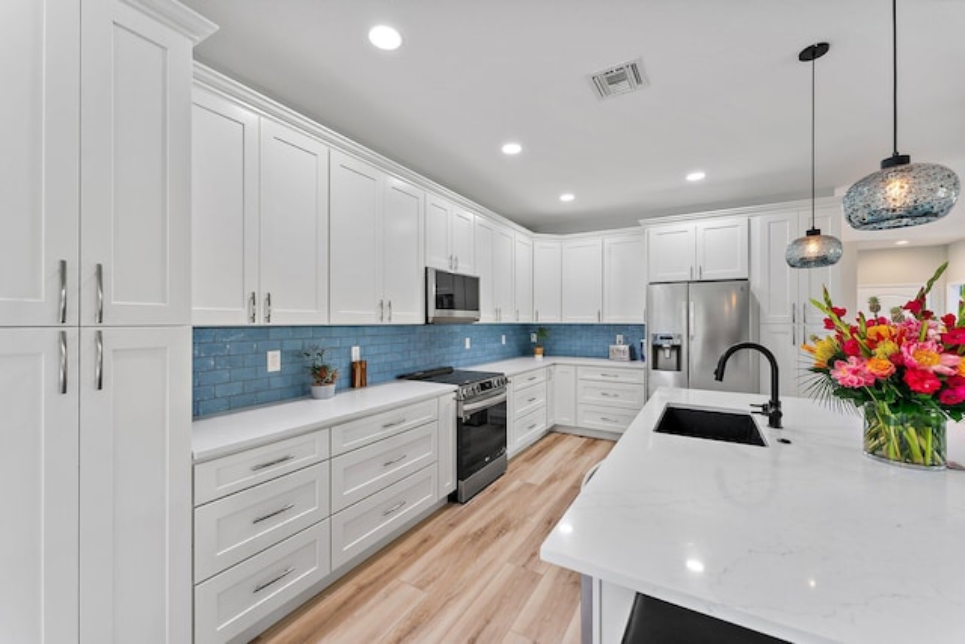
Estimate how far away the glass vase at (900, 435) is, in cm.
120.1
